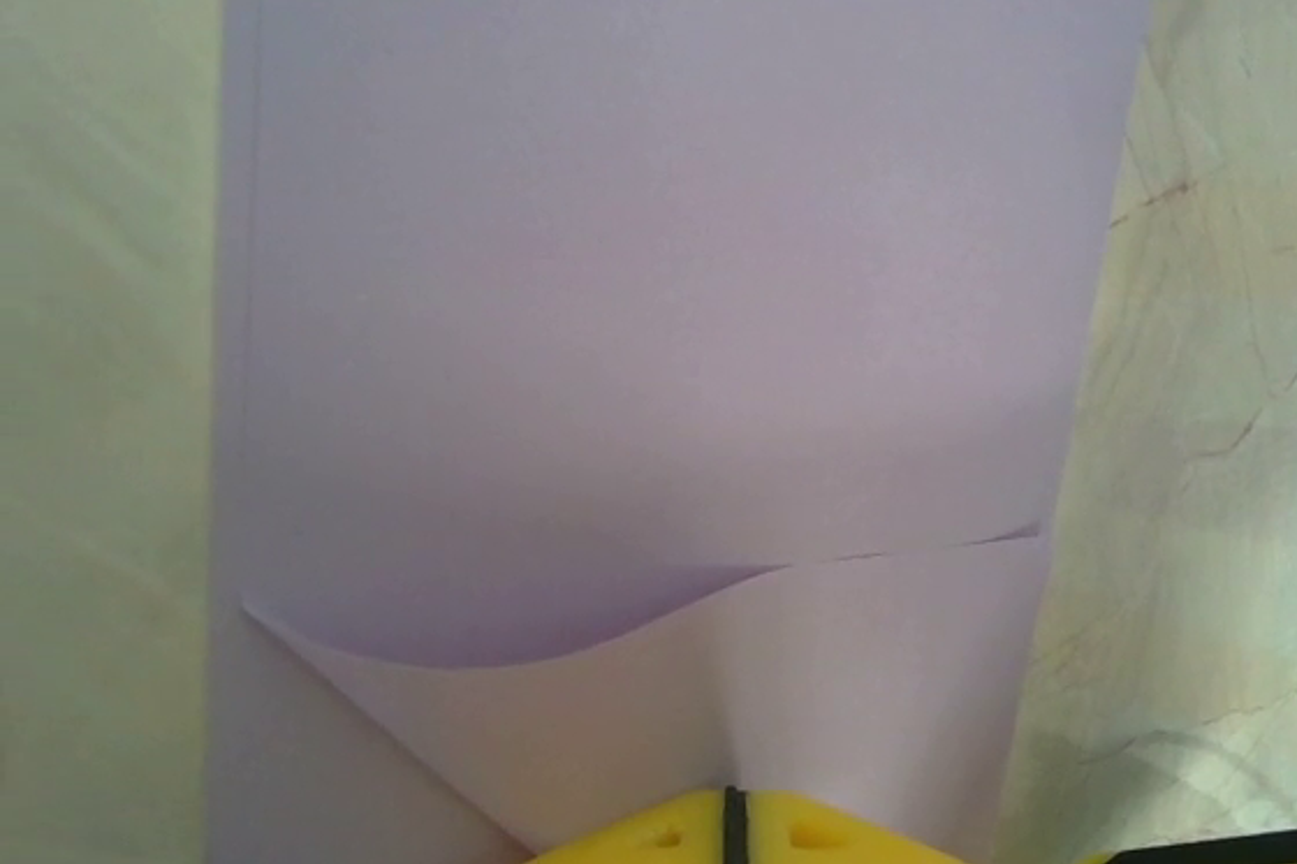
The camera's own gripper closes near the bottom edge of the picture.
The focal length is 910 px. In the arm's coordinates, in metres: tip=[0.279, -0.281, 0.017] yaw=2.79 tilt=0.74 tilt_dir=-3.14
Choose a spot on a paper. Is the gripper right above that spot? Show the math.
Paper: pixel (851, 684)
Spot straight below the gripper: (723, 832)
Offset right in the image ≈ 0.018 m
Offset up in the image ≈ 0.012 m
Image right, in the arm's axes = (cos(yaw), sin(yaw)) = (cos(2.79), sin(2.79)) = (-0.939, 0.344)
Image up, in the arm's axes = (-sin(yaw), cos(yaw)) = (-0.344, -0.939)
Move = offset right × image right + offset up × image up = 0.018 × (-0.939, 0.344) + 0.012 × (-0.344, -0.939) = (-0.021, -0.005) m
Goal = tip + move = (0.279, -0.281) + (-0.021, -0.005) = (0.258, -0.286) m
Distance to move = √((-0.021)² + (-0.005)²) = 0.022 m
Lined up (within 0.02 m)? 0.022 ≥ 0.02, so no
